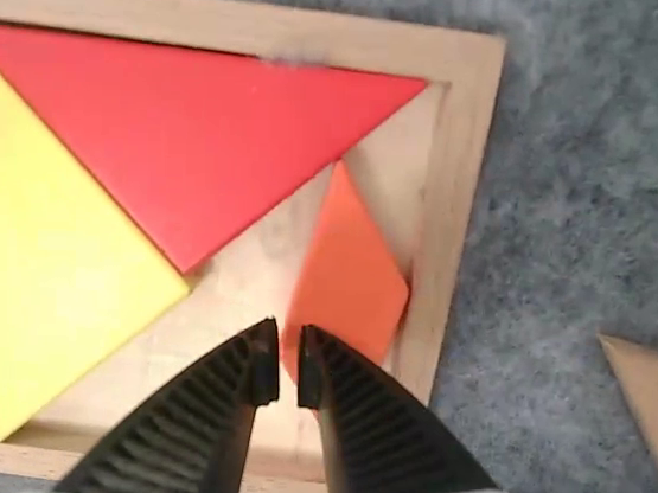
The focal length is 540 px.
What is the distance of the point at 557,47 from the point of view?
0.400ft

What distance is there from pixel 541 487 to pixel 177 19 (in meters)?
0.153

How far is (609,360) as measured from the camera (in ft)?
0.458

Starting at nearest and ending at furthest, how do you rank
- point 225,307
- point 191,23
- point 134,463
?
1. point 134,463
2. point 191,23
3. point 225,307

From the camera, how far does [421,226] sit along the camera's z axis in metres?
0.131

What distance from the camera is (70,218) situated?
12.3 cm

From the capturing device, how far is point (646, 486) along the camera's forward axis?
0.153m

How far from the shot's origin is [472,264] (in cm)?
13.6

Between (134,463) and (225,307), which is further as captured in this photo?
(225,307)

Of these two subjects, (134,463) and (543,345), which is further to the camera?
(543,345)

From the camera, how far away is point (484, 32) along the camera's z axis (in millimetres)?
121

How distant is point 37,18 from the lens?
0.112m

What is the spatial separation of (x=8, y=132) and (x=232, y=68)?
0.053 meters

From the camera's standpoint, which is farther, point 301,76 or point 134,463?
point 301,76

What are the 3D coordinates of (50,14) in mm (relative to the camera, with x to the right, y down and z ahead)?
(-59, -49, 112)

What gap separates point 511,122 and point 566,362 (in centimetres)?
6.4

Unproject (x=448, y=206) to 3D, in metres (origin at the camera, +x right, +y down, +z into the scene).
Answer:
(0.028, -0.009, 0.127)

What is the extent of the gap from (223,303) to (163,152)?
0.133 ft

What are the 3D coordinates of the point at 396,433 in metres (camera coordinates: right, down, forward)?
(0.011, 0.032, 0.092)

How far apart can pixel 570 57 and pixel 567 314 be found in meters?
0.062

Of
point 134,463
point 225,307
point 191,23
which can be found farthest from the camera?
point 225,307

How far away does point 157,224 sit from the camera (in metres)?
0.123

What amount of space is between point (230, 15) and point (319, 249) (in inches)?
2.12
